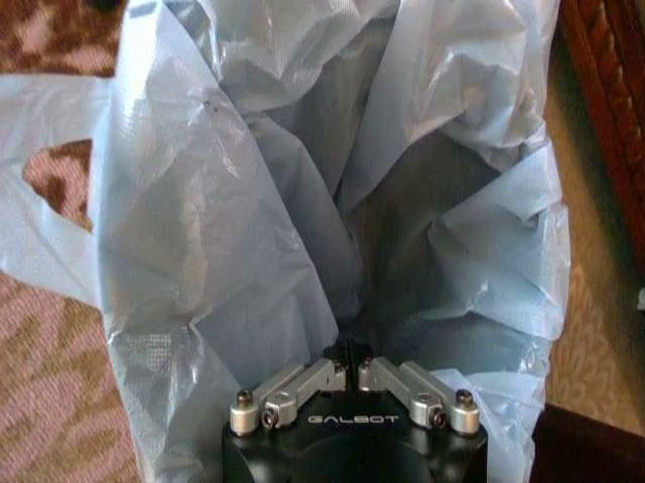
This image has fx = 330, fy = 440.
Q1. Estimate the camera's range to the spot at column 597, row 301.
A: 26.4 inches B: 18.2 inches
A1. A

Q2. Does the spot at column 569, row 134 appear closer to the camera than the spot at column 74, row 53 in this picture?
A: No B: Yes
A2. A

Q3. Does the spot at column 566, row 378 or the spot at column 55, row 177 sit farther from the camera?
A: the spot at column 55, row 177 B: the spot at column 566, row 378
A3. B

Q4. Of the two, the spot at column 560, row 365 and the spot at column 599, row 461, which one is farther back?
A: the spot at column 560, row 365 B: the spot at column 599, row 461
A4. A

